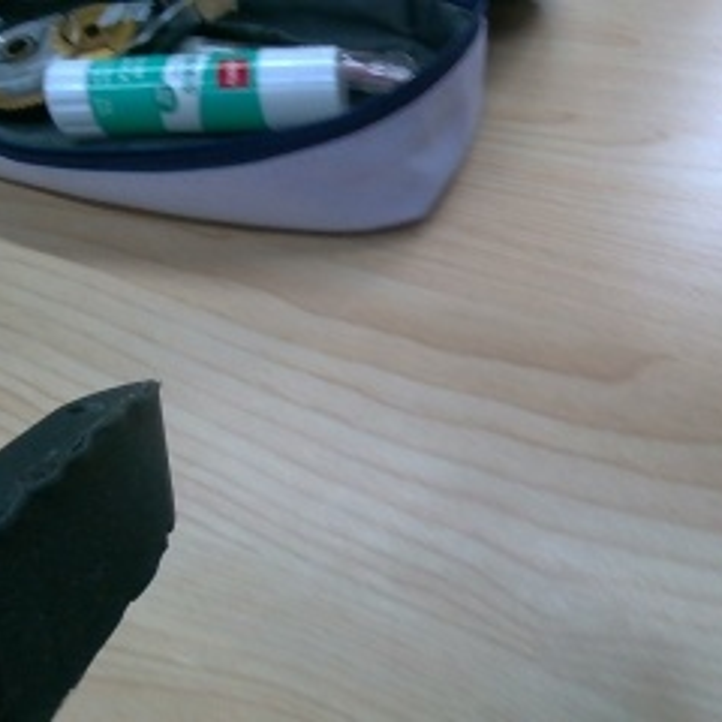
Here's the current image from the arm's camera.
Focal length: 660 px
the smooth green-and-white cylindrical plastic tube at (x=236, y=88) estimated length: 10.1 centimetres
